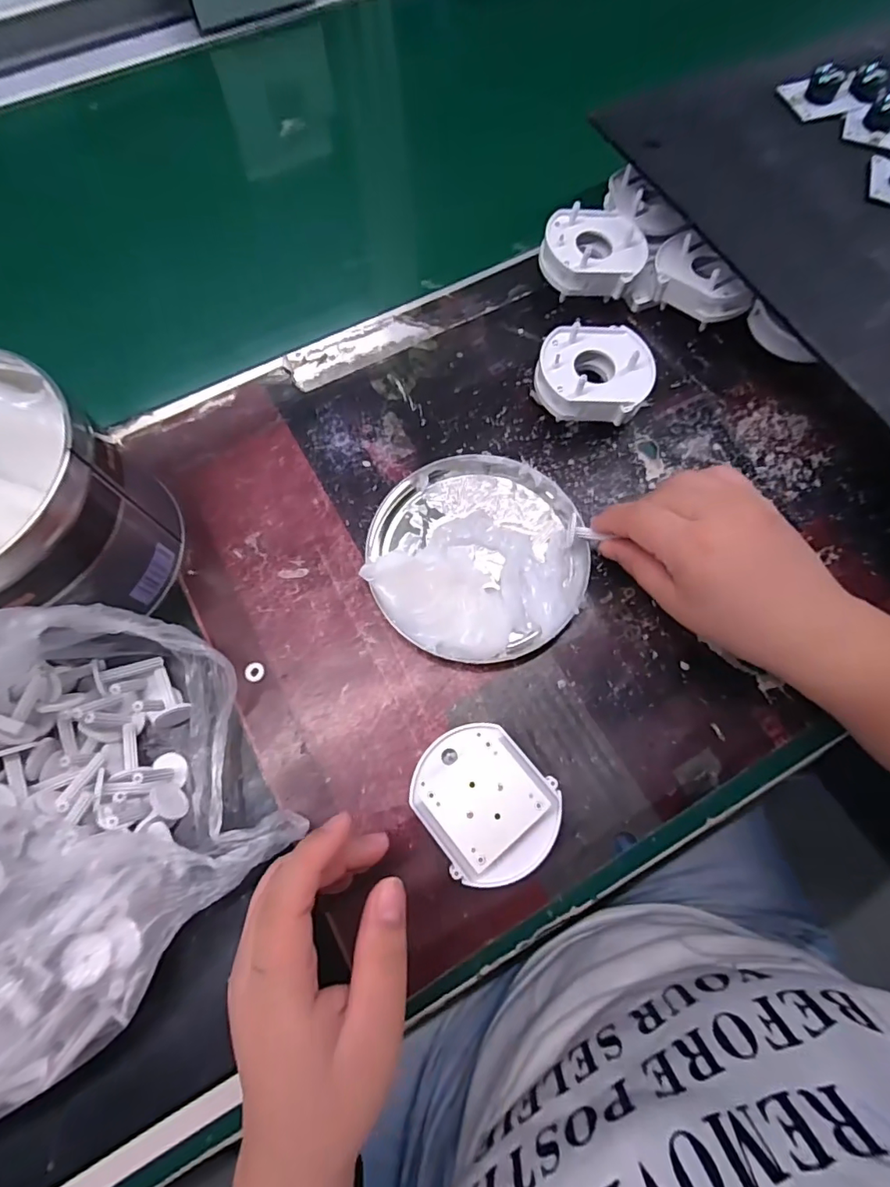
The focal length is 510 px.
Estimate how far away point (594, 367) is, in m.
0.311
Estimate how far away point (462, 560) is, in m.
0.287
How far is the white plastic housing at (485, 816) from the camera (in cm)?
25.0
